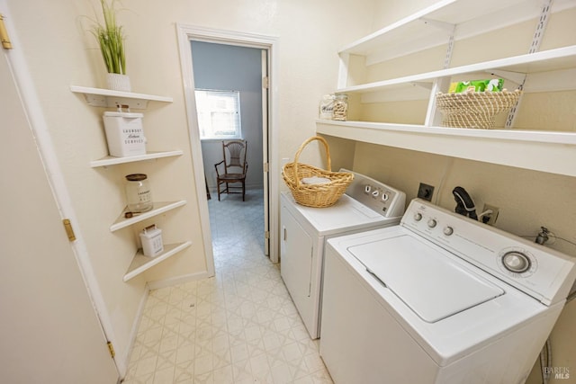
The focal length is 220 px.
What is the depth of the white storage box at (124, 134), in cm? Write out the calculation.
Endpoints: (123, 112), (123, 157)
Actual size ≈ 27.3 cm
Size in the image = 157 - 112 = 45 px
Depth = focal length * actual size / size in the image = 220 * 27.3 / 45 = 133.5 cm
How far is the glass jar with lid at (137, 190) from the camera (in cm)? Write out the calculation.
Endpoints: (135, 173), (140, 212)
Actual size ≈ 29.0 cm
Size in the image = sqrt((140 - 135)^2 + (212 - 173)^2) = 39 px
Depth = focal length * actual size / size in the image = 220 * 29.0 / 39 = 163.6 cm
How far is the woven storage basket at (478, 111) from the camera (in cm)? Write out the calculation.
Endpoints: (436, 99), (520, 97)
Actual size ≈ 32.7 cm
Size in the image = sqrt((520 - 436)^2 + (99 - 97)^2) = 84 px
Depth = focal length * actual size / size in the image = 220 * 32.7 / 84 = 85.6 cm
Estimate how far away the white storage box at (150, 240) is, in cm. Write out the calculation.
Endpoints: (151, 224), (151, 257)
Actual size ≈ 26.1 cm
Size in the image = 257 - 224 = 33 px
Depth = focal length * actual size / size in the image = 220 * 26.1 / 33 = 174.0 cm
